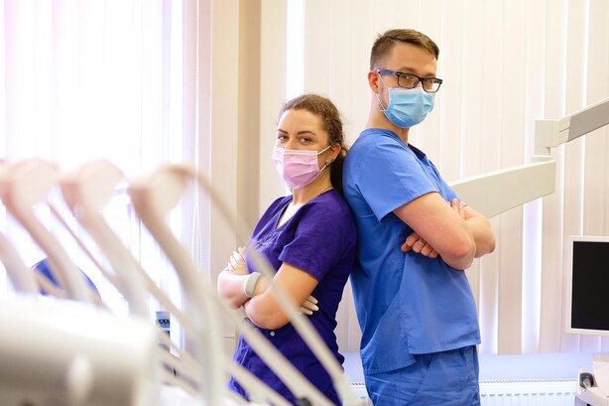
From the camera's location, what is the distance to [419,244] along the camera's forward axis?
4.85 feet

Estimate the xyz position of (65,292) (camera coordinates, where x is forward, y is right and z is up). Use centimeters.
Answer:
(39, -13, -5)

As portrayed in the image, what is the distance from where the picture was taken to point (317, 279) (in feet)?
4.82

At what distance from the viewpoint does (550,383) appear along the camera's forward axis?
9.09 ft

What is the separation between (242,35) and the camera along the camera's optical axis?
8.72 feet

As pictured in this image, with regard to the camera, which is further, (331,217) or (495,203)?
(495,203)

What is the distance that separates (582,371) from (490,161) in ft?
2.86

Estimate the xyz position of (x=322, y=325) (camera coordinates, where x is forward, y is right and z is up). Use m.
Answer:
(1.53, 0.04, -0.26)

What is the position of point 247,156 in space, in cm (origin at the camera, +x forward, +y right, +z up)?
(267, -22, 18)

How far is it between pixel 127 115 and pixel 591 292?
1679 mm

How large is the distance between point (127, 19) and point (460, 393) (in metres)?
1.40

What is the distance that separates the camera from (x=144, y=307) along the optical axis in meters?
0.31

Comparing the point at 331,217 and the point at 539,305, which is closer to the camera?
the point at 331,217

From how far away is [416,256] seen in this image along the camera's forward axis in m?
1.51

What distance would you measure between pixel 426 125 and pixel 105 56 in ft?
4.07

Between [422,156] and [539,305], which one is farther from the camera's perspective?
[539,305]

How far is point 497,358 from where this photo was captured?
2.85m

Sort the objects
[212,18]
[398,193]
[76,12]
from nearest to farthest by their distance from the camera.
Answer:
[398,193], [76,12], [212,18]

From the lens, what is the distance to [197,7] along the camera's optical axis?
2.40m

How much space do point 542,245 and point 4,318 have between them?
105 inches

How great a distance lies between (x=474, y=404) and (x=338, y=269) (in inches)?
16.4

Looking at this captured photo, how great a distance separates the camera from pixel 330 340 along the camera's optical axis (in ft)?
5.05

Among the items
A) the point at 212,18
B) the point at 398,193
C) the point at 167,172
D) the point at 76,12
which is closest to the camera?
the point at 167,172
